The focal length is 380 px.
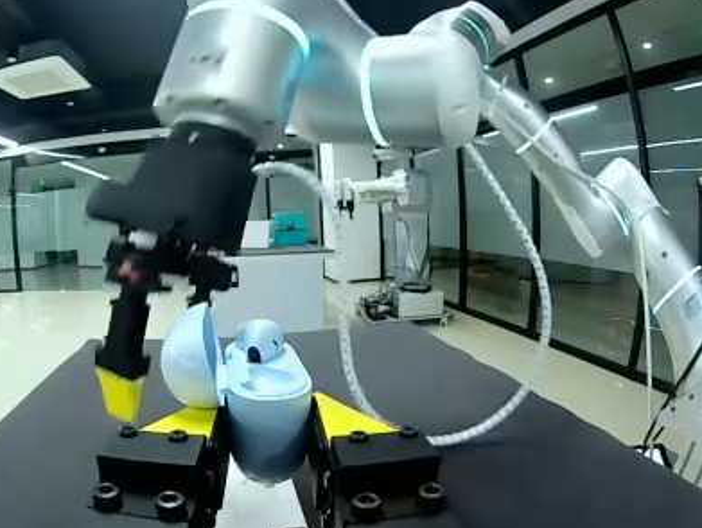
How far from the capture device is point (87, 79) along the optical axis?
2816 millimetres

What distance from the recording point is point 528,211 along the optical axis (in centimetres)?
286.8

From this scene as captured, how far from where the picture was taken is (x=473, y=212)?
11.763 ft

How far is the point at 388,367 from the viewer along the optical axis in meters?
0.566

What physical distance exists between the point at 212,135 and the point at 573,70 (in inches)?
121.41

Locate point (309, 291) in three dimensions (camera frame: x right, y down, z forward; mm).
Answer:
(-296, 201, 2712)

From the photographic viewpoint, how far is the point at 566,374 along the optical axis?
198.5cm

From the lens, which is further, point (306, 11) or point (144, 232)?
point (306, 11)

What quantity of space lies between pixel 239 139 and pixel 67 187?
18.556ft

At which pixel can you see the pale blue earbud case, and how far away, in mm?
[270, 419], 97 mm

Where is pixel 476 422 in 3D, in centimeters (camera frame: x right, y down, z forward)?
(14.8, 17.6, 38.5)

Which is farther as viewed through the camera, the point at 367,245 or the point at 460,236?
the point at 367,245

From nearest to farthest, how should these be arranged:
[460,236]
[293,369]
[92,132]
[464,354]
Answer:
[293,369], [464,354], [460,236], [92,132]

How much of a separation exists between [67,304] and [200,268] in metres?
4.505

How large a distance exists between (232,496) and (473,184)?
367.9 cm

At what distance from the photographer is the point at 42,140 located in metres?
3.895

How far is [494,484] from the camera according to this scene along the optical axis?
27.4 centimetres

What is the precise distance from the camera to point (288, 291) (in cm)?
266.1
